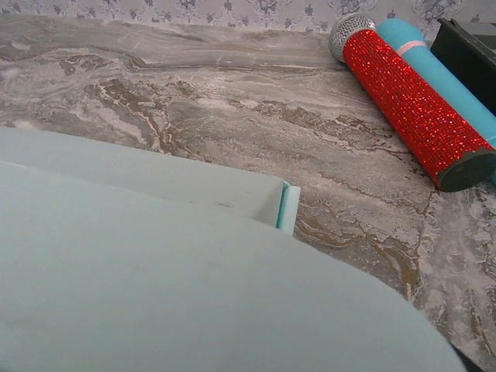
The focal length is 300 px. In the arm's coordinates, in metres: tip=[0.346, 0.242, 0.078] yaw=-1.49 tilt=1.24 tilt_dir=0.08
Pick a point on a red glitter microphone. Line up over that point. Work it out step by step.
Red glitter microphone: pixel (457, 158)
Spot straight below the gripper: (252, 360)
Error right in the picture ≈ 0.130 m
Error up in the picture ≈ 0.104 m
Picture right, in the arm's axes = (cos(yaw), sin(yaw)) = (cos(-1.49), sin(-1.49)) = (0.081, -0.997)
Picture up, in the arm's axes = (-sin(yaw), cos(yaw)) = (0.997, 0.081)
Move = error right × picture right + error up × picture up = 0.130 × (0.081, -0.997) + 0.104 × (0.997, 0.081) = (0.114, -0.121) m
Goal = tip + move = (0.346, 0.242) + (0.114, -0.121) = (0.460, 0.121) m
Distance to move = √(0.114² + (-0.121)²) = 0.166 m
Lined up already (within 0.02 m)? 0.166 ≥ 0.02, so no
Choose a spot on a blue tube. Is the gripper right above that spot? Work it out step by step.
Blue tube: pixel (404, 38)
Spot straight below the gripper: (252, 360)
Error right in the picture ≈ 0.156 m
Error up in the picture ≈ 0.275 m
Picture right, in the arm's axes = (cos(yaw), sin(yaw)) = (cos(-1.49), sin(-1.49)) = (0.081, -0.997)
Picture up, in the arm's axes = (-sin(yaw), cos(yaw)) = (0.997, 0.081)
Move = error right × picture right + error up × picture up = 0.156 × (0.081, -0.997) + 0.275 × (0.997, 0.081) = (0.287, -0.133) m
Goal = tip + move = (0.346, 0.242) + (0.287, -0.133) = (0.633, 0.109) m
Distance to move = √(0.287² + (-0.133)²) = 0.316 m
Lined up (within 0.02 m)? 0.316 ≥ 0.02, so no
